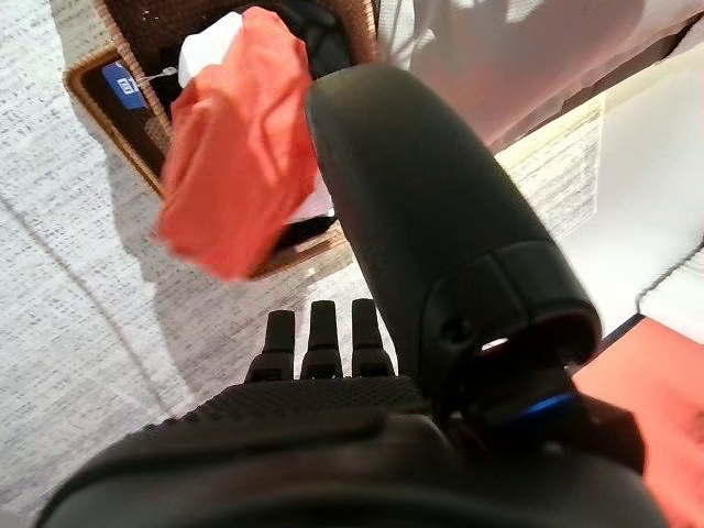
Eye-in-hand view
distance camera the point at 260,311
Reply in plain English.
The range from the camera to the point at 260,311 is 92.2cm.
Quick one: depth of the point at 454,70? Reply in plain English.
In camera coordinates, the point at 454,70 has a depth of 43.1cm.
Can you measure the point at 414,18 to the point at 600,391? Reply in plain English.
The direct distance between the point at 414,18 and the point at 600,391 works out to 220.0cm.
What's the range from the camera to the point at 464,90? Reply in plain English.
The camera's distance to the point at 464,90 comes out to 44.6cm.
Tell me the depth offset from the point at 414,18 to the point at 600,391. Reply in plain English.
The point at 600,391 is farther from the camera than the point at 414,18 by 144.2cm.
How much distance lies between the point at 441,42 and the point at 260,311, point to point? Reply in plain English.
The direct distance between the point at 441,42 and the point at 260,311 works out to 74.5cm.
I'd like the distance from the camera to the point at 441,42. Reply in plain English.
From the lens, the point at 441,42 is about 41.3cm away.
